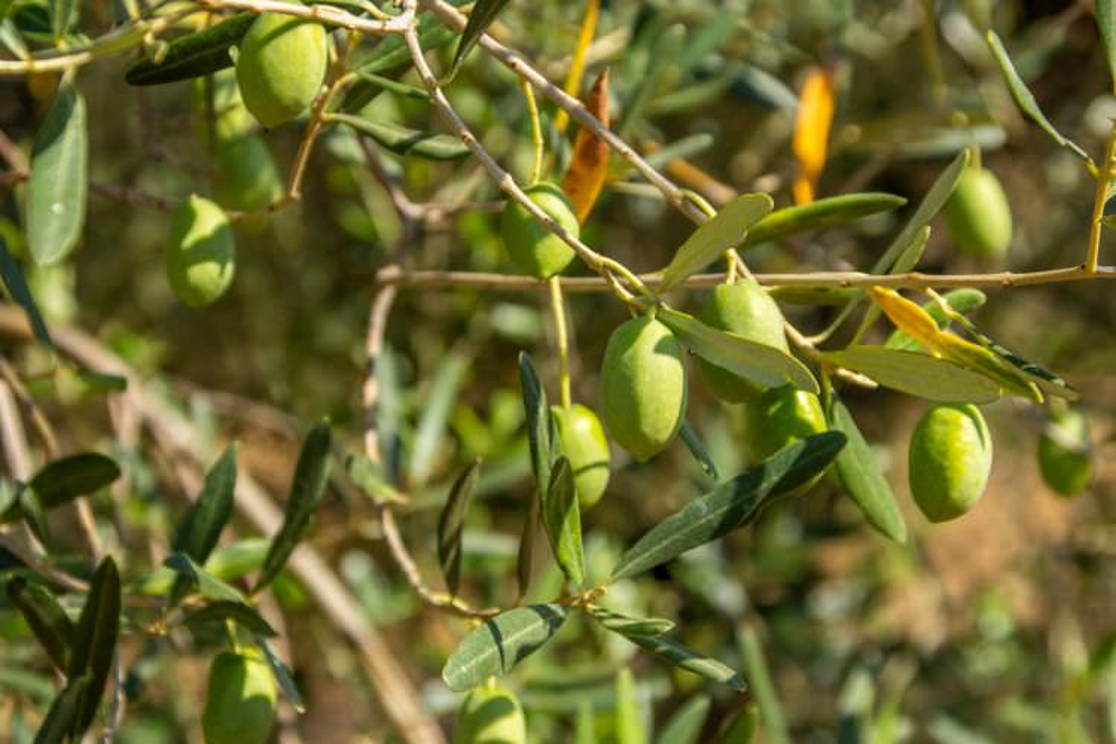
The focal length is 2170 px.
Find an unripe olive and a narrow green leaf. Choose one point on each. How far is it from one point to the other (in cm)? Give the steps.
Unripe olive: pixel (643, 386), depth ≈ 33.0 cm
Narrow green leaf: pixel (731, 503), depth ≈ 36.2 cm
Offset in the image plane ≈ 2.5 cm
Depth offset = 36.2 − 33.0 = 3.2 cm
Straight-line distance = √(offset in the image plane² + depth offset²) = √(2.5² + 3.2²) = 4.1 cm
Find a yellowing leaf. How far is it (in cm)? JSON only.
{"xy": [589, 155], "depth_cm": 39.8}
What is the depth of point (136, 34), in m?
0.345
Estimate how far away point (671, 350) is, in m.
0.332
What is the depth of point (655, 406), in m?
0.330
